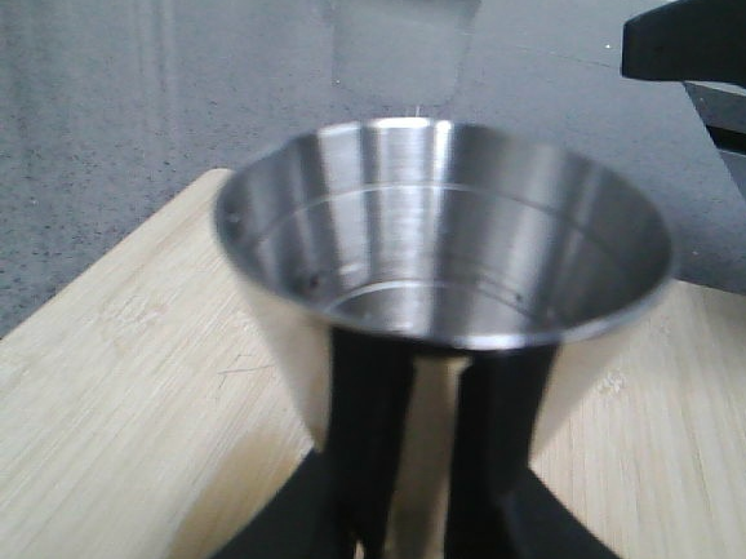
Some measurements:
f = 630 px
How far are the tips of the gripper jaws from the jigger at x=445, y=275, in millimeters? ~45 millimeters
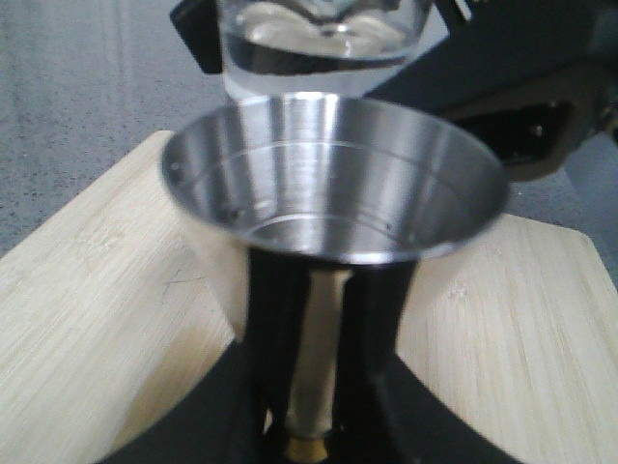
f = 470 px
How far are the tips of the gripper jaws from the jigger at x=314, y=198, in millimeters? ~47 millimeters
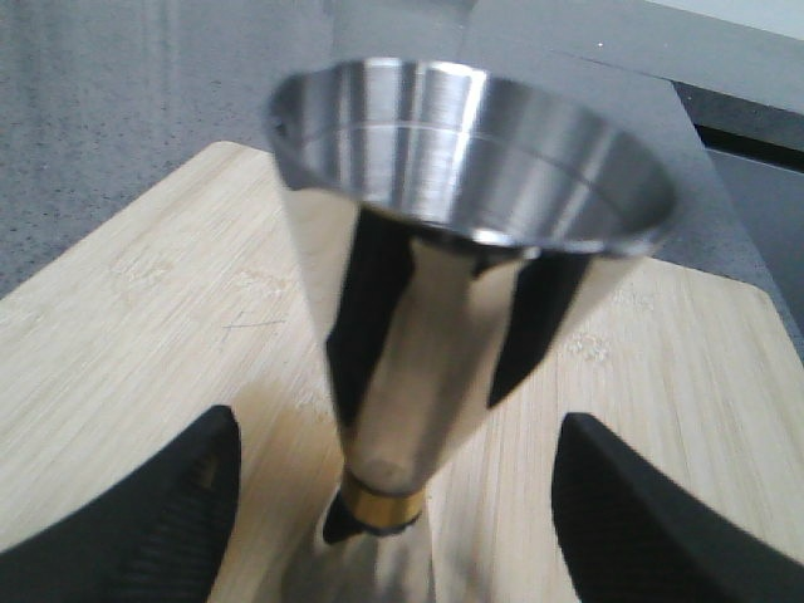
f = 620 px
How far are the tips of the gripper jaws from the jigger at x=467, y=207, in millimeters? ~52 millimeters
